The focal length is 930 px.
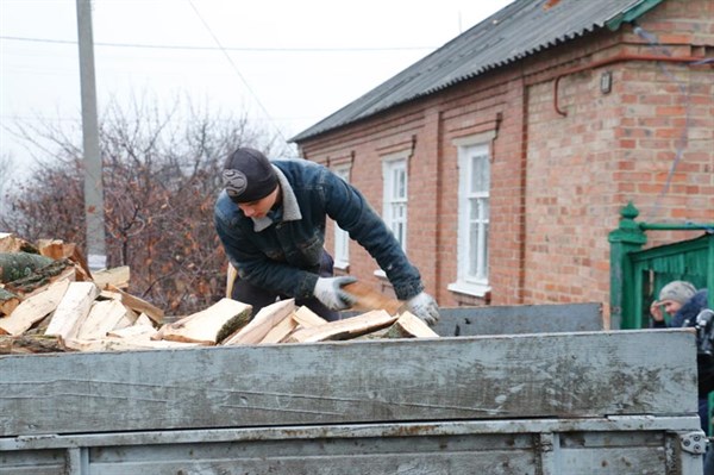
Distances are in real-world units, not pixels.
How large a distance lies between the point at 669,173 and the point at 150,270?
502cm

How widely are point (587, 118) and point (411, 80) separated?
765cm

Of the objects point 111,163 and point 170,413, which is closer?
point 170,413

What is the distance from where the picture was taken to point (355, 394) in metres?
2.66

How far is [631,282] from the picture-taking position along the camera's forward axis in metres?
7.41

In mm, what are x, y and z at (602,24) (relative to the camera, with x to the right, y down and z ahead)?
(1963, -1702, 7418)

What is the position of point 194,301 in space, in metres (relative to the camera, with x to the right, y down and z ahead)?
(-1.68, 0.67, 9.62)

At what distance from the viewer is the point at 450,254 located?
39.3ft

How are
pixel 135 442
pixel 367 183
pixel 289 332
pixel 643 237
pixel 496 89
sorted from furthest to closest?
pixel 367 183 → pixel 496 89 → pixel 643 237 → pixel 289 332 → pixel 135 442

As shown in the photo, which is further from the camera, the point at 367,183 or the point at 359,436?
the point at 367,183

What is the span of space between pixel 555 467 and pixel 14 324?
2.05 meters

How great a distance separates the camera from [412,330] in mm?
3275

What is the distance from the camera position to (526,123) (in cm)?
966

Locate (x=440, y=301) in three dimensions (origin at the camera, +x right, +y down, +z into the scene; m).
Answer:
(1.12, 0.86, 12.41)

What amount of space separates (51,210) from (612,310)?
656cm

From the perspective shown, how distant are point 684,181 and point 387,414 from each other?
582 cm

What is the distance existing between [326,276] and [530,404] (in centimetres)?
263

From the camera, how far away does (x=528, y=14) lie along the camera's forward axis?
12695mm

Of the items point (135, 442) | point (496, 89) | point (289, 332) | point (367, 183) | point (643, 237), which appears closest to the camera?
point (135, 442)

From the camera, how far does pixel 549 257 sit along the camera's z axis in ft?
29.7

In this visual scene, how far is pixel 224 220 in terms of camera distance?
14.9 feet

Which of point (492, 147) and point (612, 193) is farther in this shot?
point (492, 147)

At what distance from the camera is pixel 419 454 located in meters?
2.66
